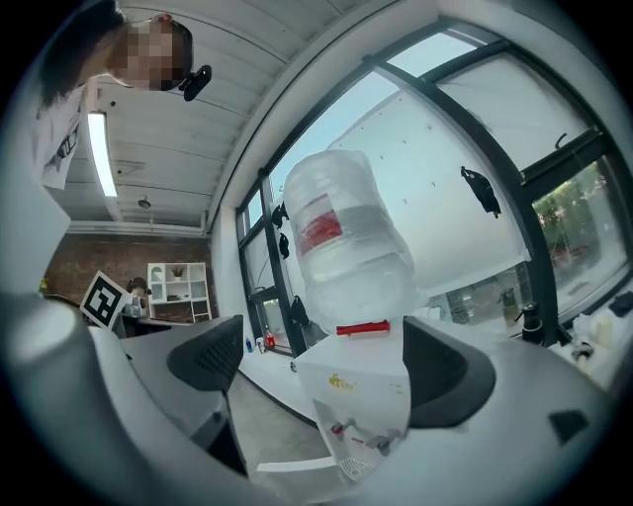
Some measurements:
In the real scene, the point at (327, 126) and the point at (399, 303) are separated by 1.52m, point to point.
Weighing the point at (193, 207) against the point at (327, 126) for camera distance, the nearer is the point at (327, 126).
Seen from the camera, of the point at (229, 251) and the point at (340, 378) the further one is the point at (229, 251).
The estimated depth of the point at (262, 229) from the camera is 1.80m.
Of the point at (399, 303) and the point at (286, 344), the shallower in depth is the point at (399, 303).
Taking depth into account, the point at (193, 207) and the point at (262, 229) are 1.89m apart.
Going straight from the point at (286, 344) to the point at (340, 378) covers 1.65m.
